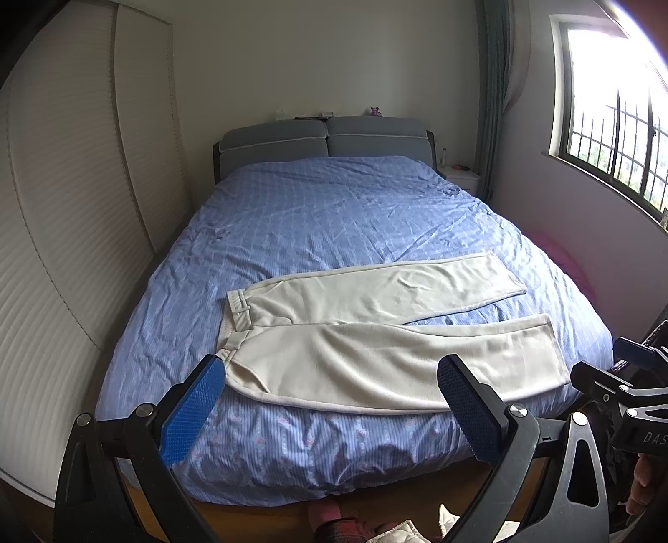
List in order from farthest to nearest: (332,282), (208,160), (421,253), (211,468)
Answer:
(208,160)
(421,253)
(332,282)
(211,468)

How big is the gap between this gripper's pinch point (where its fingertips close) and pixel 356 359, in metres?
0.45

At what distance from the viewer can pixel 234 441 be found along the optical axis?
16.70 inches

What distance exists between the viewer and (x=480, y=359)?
0.53m

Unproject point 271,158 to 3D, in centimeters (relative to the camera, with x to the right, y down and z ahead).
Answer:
(-47.1, -99.3, 182.3)

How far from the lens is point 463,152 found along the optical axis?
2206 mm

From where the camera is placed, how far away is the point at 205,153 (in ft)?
6.62

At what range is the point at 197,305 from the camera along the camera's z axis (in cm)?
70.9

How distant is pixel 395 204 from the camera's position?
1.21 meters

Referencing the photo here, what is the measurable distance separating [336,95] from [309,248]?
5.961ft

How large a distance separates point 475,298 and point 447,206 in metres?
0.74

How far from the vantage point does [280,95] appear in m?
1.79

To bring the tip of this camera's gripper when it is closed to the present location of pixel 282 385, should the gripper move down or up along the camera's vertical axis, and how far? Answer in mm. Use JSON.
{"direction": "down", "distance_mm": 182}

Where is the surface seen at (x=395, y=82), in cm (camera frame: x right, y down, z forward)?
(59.7, -185.3, 176.8)

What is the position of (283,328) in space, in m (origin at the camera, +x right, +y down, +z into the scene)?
(-0.116, 0.110, 0.610)

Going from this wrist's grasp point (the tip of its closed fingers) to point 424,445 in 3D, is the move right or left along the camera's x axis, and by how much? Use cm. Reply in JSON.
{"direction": "right", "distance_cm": 19.6}

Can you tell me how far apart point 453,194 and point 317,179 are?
86.6 cm

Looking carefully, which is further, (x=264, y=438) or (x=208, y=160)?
(x=208, y=160)

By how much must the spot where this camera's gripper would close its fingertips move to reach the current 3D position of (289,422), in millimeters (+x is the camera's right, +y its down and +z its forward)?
(-83, 247, 329)

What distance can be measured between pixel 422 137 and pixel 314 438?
2322 millimetres

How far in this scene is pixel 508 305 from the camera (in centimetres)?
65.7

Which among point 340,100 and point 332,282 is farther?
point 340,100

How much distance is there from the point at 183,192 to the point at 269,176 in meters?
1.13

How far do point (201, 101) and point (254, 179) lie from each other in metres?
1.19

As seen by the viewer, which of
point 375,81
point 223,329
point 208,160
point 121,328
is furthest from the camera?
point 208,160

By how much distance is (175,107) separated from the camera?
5.344ft

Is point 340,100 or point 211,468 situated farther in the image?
point 340,100
